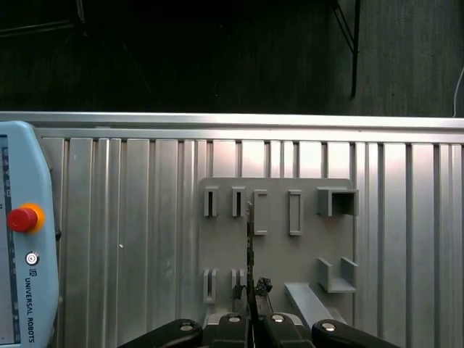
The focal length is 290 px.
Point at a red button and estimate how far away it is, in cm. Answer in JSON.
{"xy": [23, 219], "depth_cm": 33.1}
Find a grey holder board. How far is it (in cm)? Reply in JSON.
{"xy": [293, 235], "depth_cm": 38.6}
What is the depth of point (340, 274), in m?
0.382
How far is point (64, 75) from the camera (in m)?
1.211
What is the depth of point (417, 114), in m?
1.234
